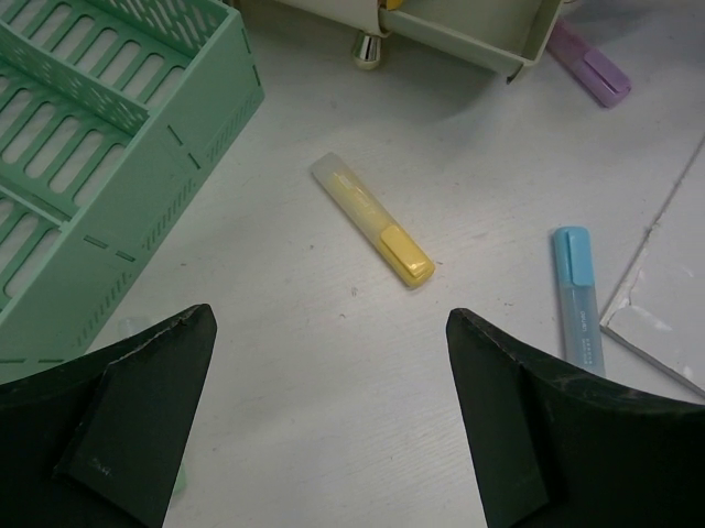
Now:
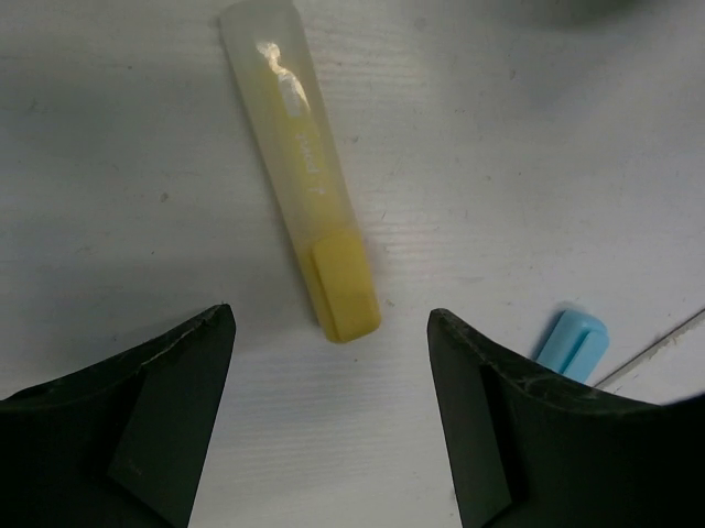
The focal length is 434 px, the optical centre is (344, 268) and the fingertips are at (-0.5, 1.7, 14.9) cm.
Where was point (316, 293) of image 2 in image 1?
[392, 259]
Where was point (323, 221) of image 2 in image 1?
[380, 223]
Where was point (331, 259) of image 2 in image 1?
[391, 239]
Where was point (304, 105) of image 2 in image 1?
[352, 183]
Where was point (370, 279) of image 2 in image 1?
[417, 245]
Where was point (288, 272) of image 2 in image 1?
[374, 256]
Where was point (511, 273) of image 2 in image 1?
[503, 224]
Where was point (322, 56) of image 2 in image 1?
[353, 166]
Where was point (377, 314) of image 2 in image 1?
[431, 264]
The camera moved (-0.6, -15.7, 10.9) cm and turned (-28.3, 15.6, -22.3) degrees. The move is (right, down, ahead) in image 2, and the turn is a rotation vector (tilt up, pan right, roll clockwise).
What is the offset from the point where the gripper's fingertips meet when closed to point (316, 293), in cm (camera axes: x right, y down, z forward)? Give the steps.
Same point in image 1: (392, 259)
Lens distortion: small
With the camera's turn undone = (392, 259) rotated by (28.3, -15.6, 22.3) degrees = (318, 25)
Parallax in y = 25 - 293 = -268 px
Pixels from centre = 25 - 268 = -243 px
Depth = (focal length · move down - pixels from centre · move ahead) / parallax = (434 · (-15.7) - (-243) · 10.9) / (-268) = (-6813.8 - (-2648.7)) / (-268) = -4165.1 / (-268) = 15.5 cm
Right of the camera = (x - centre x) · depth / focal length = (316 - 344) · 15.5 / 434 = -1.0 cm
Down from the camera = (y - centre y) · depth / focal length = (293 - 268) · 15.5 / 434 = 0.9 cm
From the fingertips = (right, down, depth) - fingertips = (-1.0, 0.9, 15.5) - (-0.5, 1.7, 14.9) = (-0.5, -0.8, 0.6) cm
Is that point where the fingertips would close? maybe
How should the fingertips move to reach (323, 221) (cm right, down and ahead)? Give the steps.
Same point in image 1: (380, 223)
Lens distortion: small
With the camera's turn undone = (380, 223) rotated by (28.3, -15.6, 22.3) degrees = (323, -27)
Parallax in y = -27 - 221 = -248 px
Pixels from centre = -27 - 268 = -295 px
Depth = (focal length · move down - pixels from centre · move ahead) / parallax = (434 · (-15.7) - (-295) · 10.9) / (-248) = (-6813.8 - (-3215.5)) / (-248) = -3598.3 / (-248) = 14.5 cm
Right of the camera = (x - centre x) · depth / focal length = (323 - 344) · 14.5 / 434 = -0.7 cm
Down from the camera = (y - centre y) · depth / focal length = (221 - 268) · 14.5 / 434 = -1.6 cm
From the fingertips = (right, down, depth) - fingertips = (-0.7, -1.6, 14.5) - (-0.5, 1.7, 14.9) = (-0.2, -3.3, -0.4) cm
Is that point where the fingertips would close? no
